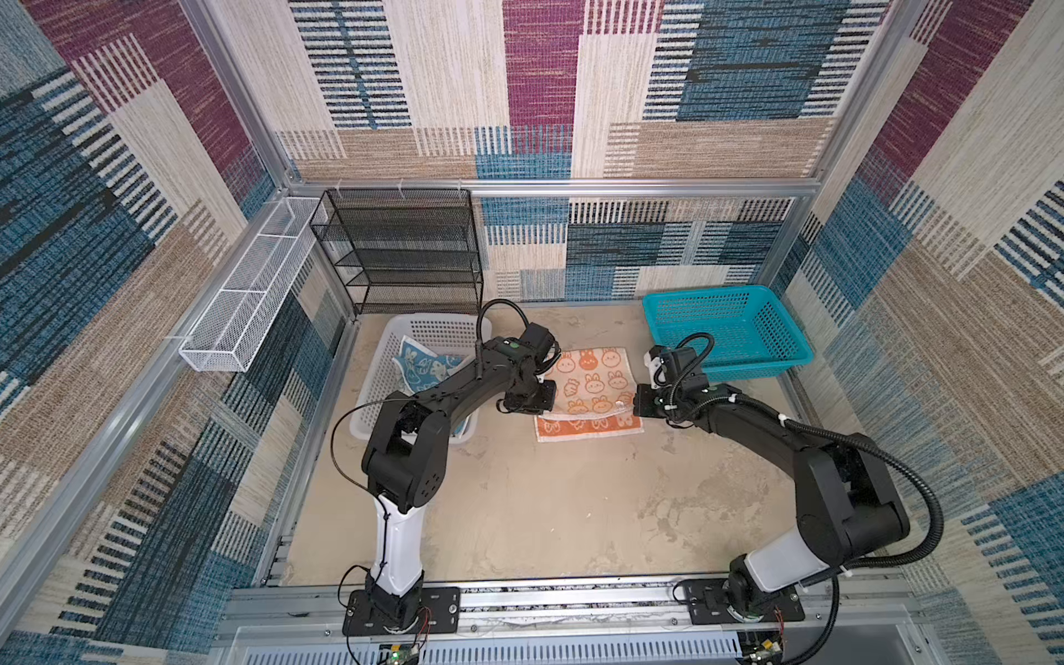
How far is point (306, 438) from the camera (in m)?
1.025
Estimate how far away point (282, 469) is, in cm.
93.3
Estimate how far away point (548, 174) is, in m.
0.961
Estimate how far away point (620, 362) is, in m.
1.079
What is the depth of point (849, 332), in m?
0.894
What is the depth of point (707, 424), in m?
0.663
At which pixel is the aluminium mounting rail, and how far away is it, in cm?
(520, 624), 73.7 cm
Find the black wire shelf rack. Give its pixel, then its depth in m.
(398, 250), 1.123 m
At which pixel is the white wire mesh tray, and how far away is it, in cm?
(285, 235), 90.4 cm
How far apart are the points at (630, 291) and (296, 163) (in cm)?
90.3
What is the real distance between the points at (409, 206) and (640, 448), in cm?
78.6
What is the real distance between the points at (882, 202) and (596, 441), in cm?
73.1
